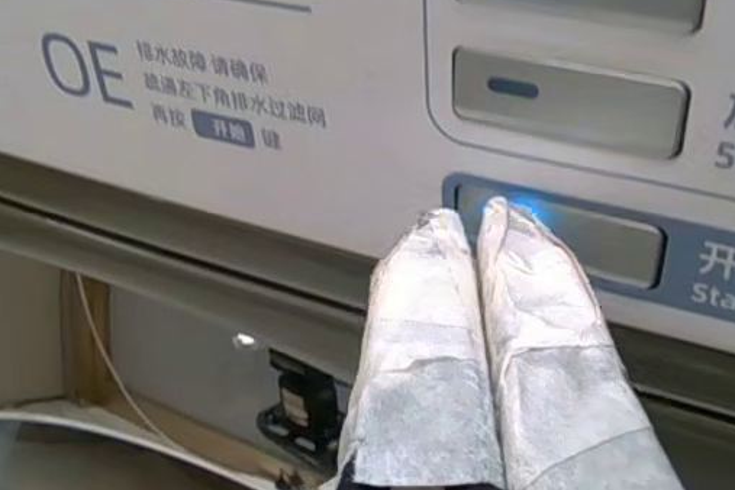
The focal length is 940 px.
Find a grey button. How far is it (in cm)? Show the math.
Position in the image: (570, 102)
Edge pixels: (454, 84), (682, 122)
Span in the image = √((682 - 454)² + (122 - 84)²) = 231 px
Physical span ≈ 3.1 cm
Distance from the camera = focal length × physical span / span in the image = 940 × 3.1 / 231 = 12.6 cm
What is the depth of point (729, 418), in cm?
14.2
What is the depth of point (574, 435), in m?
0.09
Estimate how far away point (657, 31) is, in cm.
11.2
